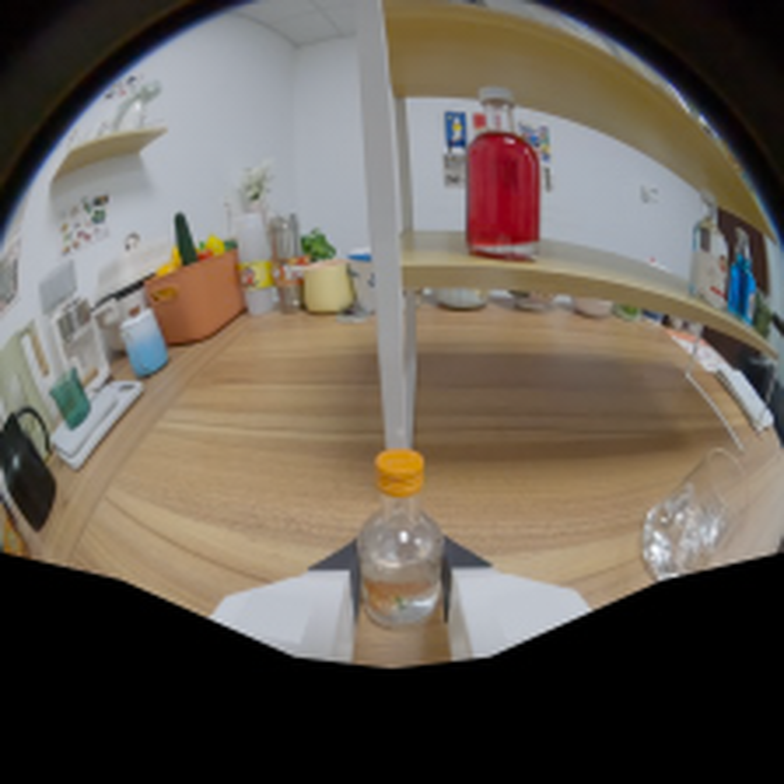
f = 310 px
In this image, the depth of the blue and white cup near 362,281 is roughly 0.491 m.
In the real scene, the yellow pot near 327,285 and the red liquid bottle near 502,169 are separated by 0.451 m, point to point.
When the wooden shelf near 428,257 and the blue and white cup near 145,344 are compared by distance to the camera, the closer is the wooden shelf.
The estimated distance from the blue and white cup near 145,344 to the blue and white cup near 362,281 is 0.393 m.
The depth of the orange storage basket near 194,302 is 0.451 m.
